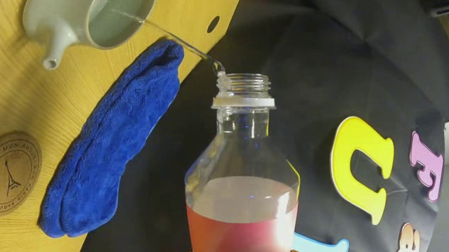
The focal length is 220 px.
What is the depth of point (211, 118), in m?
0.546
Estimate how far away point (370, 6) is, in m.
0.527
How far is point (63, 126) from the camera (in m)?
0.189
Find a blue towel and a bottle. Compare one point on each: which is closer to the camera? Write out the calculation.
Blue towel: at (83, 187), depth ≈ 25.5 cm
Bottle: at (242, 179), depth ≈ 9.3 cm
Comparison: 9.3 < 25.5
Closer to the camera: bottle
